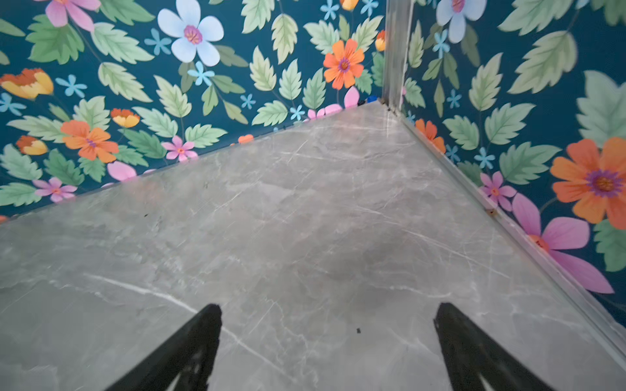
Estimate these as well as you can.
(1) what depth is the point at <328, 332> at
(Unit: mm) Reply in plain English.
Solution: 230 mm.
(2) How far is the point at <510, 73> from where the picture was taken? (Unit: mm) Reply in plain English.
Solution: About 267 mm from the camera.
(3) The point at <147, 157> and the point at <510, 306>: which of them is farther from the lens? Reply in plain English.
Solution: I think the point at <147, 157>.
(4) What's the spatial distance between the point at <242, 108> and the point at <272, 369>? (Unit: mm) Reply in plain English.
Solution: Roughly 405 mm.
